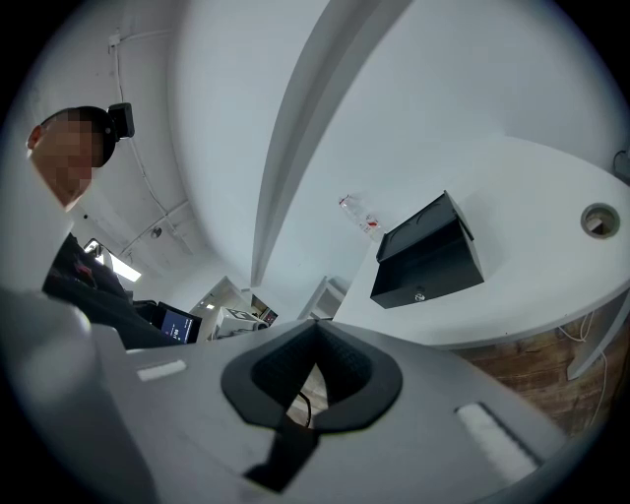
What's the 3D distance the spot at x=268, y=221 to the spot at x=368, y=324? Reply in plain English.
Around 109.1 cm.

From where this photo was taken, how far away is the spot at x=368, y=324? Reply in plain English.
Its depth is about 35.6 cm.

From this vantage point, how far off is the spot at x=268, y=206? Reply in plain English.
About 102.8 cm.

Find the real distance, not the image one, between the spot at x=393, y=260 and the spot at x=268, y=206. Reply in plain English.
Approximately 92.2 cm.

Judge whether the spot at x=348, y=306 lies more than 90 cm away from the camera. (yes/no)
No

